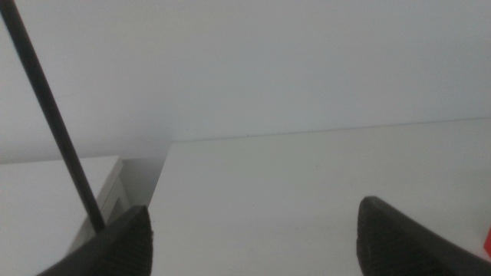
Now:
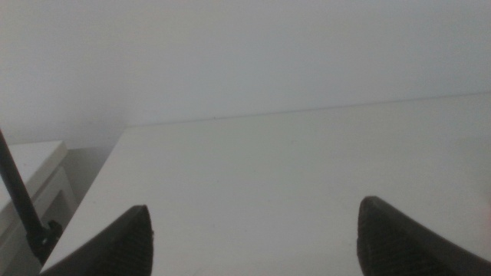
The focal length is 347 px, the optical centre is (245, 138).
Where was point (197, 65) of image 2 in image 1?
[235, 91]
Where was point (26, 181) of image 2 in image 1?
[96, 196]
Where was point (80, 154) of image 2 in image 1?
[132, 164]
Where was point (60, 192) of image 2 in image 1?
[118, 199]
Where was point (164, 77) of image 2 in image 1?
[205, 101]
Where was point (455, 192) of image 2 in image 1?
[462, 224]
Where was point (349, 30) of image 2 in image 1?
[376, 58]
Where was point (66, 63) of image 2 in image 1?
[121, 90]
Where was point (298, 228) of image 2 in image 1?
[323, 254]
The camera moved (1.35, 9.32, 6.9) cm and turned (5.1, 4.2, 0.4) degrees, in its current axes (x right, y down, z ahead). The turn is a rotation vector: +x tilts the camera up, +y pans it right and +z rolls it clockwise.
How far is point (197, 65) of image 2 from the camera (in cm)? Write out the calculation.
In image 1: (235, 91)
Lens distortion: small
Without the rotation = (235, 91) rotated by (-5.1, -4.2, -0.4) degrees = (209, 122)
Disparity in y = 122 - 65 = 57 px
Pixels from centre = 122 - 138 = -16 px
Depth = (focal length · move down - pixels from centre · move ahead) / disparity = (347 · 9.32 - (-16) · 6.9) / 57 = (3234.04 - (-110.4)) / 57 = 3344.44 / 57 = 58.7 cm
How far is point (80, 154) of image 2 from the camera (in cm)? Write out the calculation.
In image 1: (132, 164)
Lens distortion: small
Without the rotation = (132, 164) rotated by (-5.1, -4.2, -0.4) degrees = (102, 197)
Disparity in y = 197 - 154 = 43 px
Pixels from centre = 197 - 138 = 59 px
Depth = (focal length · move down - pixels from centre · move ahead) / disparity = (347 · 9.32 - 59 · 6.9) / 43 = (3234.04 - 407.1) / 43 = 2826.94 / 43 = 65.7 cm
